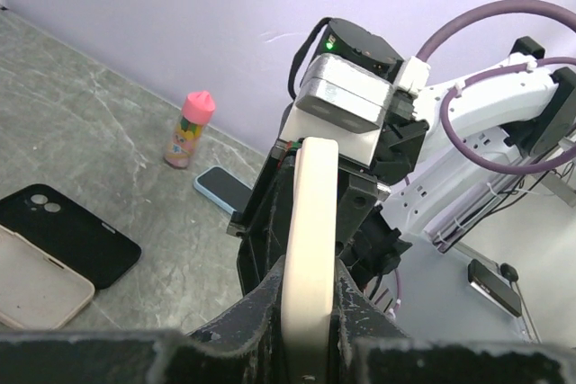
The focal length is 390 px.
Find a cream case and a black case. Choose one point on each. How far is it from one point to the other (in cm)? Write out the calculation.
Cream case: at (14, 279), depth: about 38.6 cm
Black case: at (62, 235), depth: about 44.2 cm
Offset in the image plane: about 4.3 cm
Depth offset = 44.2 - 38.6 = 5.6 cm
Straight-line distance = sqrt(offset in the image plane^2 + depth offset^2) = sqrt(4.3^2 + 5.6^2) = 7.1 cm
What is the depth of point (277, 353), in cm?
8.9
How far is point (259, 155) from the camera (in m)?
0.785
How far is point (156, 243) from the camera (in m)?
0.510
